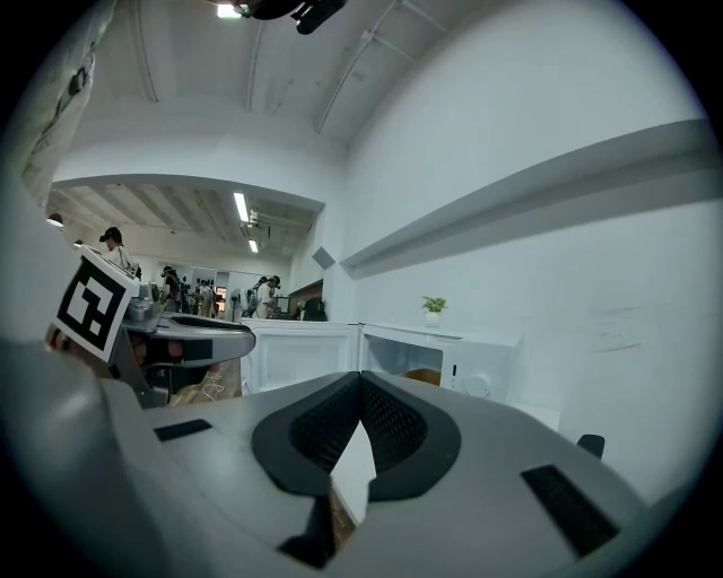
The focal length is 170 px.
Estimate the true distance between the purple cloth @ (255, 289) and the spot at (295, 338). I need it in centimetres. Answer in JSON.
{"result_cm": null}
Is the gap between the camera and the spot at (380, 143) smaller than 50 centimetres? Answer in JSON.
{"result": false}
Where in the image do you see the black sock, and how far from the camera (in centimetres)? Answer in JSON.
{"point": null, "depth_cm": null}
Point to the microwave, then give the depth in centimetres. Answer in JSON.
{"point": [481, 352], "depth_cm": 23.6}
